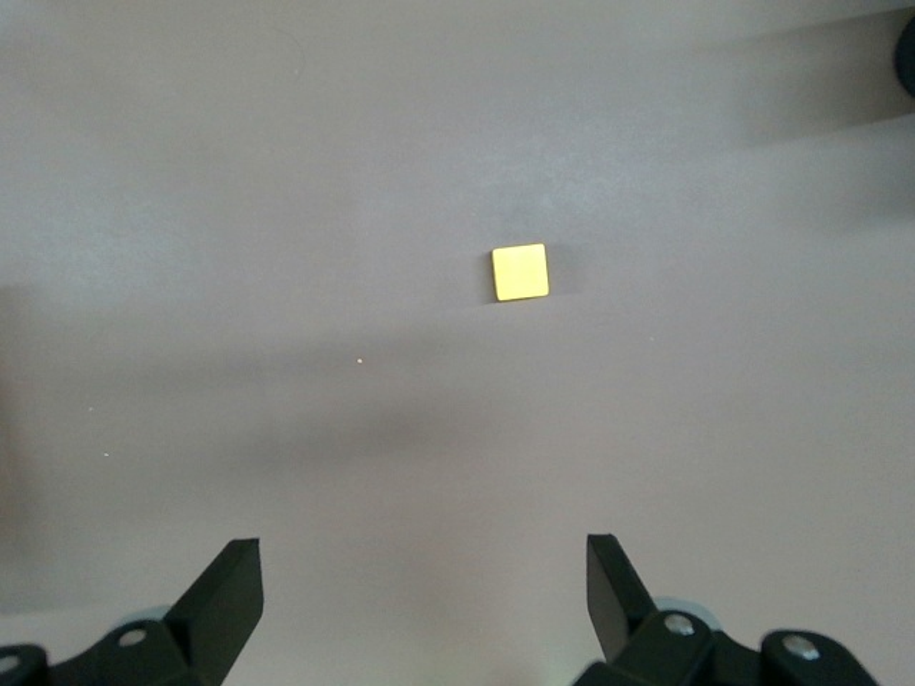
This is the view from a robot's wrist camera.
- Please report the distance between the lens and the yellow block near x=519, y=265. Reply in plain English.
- The range from the camera to the yellow block near x=519, y=265 is 20.7 in.
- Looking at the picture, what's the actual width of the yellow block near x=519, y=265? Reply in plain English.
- Width-wise, the yellow block near x=519, y=265 comes in at 1.9 in.
